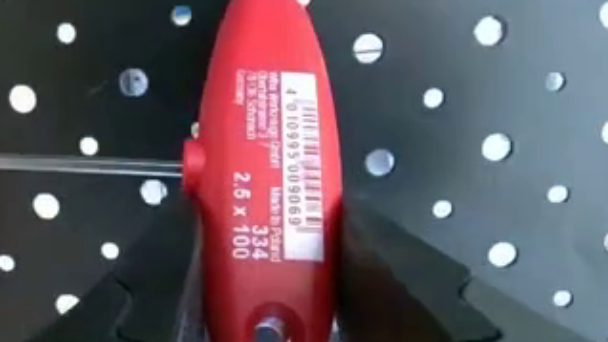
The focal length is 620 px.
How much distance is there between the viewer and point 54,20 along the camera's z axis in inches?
4.85

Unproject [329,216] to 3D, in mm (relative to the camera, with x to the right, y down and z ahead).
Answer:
(4, 7, 97)

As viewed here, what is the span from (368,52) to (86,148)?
65 millimetres

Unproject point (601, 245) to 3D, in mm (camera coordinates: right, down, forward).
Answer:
(65, 16, 150)

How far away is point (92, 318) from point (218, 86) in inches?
1.91

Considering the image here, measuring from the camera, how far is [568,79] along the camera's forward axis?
0.450ft

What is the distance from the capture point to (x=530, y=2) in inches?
5.16

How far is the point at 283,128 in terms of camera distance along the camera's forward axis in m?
0.10

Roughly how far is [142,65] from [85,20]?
16 mm

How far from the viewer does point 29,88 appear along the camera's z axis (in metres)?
0.13

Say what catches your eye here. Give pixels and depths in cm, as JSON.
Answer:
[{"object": "peg board", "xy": [513, 62], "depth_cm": 13.5}, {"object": "red T-handle key", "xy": [262, 224], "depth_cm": 9.4}]

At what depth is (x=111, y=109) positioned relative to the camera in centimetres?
13.0

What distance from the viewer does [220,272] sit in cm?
9.3

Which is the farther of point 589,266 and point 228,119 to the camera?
point 589,266

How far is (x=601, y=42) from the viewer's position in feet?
0.44

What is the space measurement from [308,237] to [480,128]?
0.06 meters

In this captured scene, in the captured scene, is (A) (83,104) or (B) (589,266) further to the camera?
(B) (589,266)

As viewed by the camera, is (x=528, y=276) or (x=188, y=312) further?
(x=528, y=276)
